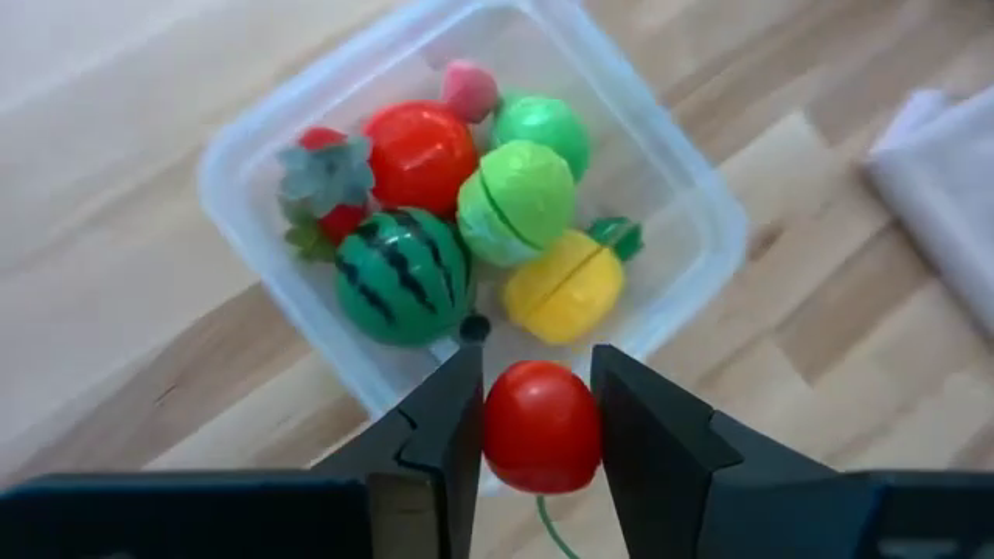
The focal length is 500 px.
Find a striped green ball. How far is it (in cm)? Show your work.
Location: (401, 277)
Endpoints: (335, 281), (472, 274)
Apparent size = sqrt((472 - 335)^2 + (281 - 274)^2) = 137 px
Actual size: about 5.5 cm
Distance = focal length * actual size / apparent size = 500 * 5.5 / 137 = 20.1 cm
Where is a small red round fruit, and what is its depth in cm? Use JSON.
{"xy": [542, 423], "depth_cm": 9.3}
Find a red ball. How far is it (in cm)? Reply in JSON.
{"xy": [421, 154], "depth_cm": 21.8}
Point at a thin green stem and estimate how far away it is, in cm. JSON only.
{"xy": [547, 520], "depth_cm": 25.6}
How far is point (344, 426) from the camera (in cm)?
24.7
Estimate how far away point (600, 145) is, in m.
0.28
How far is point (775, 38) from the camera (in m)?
0.30
